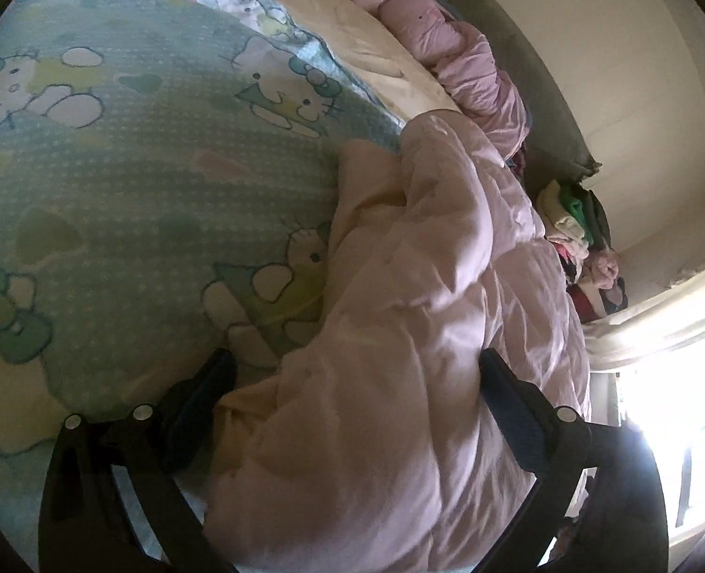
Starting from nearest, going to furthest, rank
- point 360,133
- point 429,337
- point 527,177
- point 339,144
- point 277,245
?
point 429,337
point 277,245
point 339,144
point 360,133
point 527,177

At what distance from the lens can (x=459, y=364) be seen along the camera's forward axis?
91 millimetres

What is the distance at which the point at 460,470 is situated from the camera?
7.8 cm

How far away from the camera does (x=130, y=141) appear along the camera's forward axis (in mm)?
94

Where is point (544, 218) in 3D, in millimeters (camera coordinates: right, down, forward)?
(1157, -399, 1441)

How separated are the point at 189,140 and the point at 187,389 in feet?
0.39

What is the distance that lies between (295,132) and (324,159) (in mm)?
29

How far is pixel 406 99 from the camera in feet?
1.40

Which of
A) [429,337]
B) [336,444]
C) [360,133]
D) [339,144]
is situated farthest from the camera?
[360,133]

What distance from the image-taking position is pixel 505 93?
829 mm

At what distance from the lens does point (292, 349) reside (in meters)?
0.13

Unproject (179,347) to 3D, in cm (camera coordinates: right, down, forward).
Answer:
(-6.3, 2.3, 9.1)

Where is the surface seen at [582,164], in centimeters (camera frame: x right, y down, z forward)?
(157.6, -80.9, 138.2)

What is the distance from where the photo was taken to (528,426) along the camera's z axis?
65 mm

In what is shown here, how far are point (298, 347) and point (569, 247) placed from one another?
174.4 centimetres

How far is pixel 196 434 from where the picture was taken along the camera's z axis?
7.0cm

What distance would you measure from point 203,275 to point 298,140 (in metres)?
0.12

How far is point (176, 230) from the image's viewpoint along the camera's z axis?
104 millimetres

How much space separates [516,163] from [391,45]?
83.8 cm

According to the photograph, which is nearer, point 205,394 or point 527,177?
point 205,394

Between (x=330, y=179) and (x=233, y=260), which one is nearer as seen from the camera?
(x=233, y=260)

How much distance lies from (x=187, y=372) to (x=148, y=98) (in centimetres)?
14.3

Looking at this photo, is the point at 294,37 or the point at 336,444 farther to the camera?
the point at 294,37
